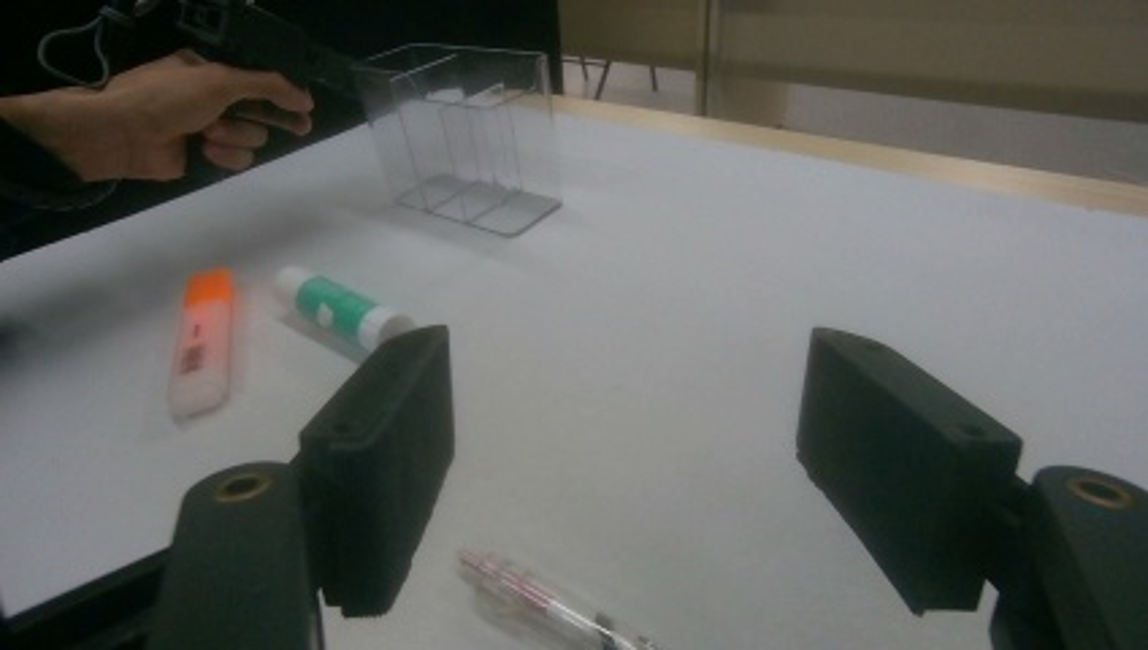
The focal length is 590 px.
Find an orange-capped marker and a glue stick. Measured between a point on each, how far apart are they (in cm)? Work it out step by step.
Orange-capped marker: at (196, 388), depth ≈ 28.0 cm
Glue stick: at (345, 312), depth ≈ 29.9 cm
Offset across the image ≈ 7.4 cm
Depth offset = 29.9 − 28.0 = 1.9 cm
Total distance = √(offset across the image² + depth offset²) = √(7.4² + 1.9²) = 7.6 cm
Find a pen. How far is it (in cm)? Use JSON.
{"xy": [499, 578], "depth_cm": 19.8}
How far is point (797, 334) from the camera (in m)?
0.288
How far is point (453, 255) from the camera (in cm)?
38.0
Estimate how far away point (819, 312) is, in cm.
29.9
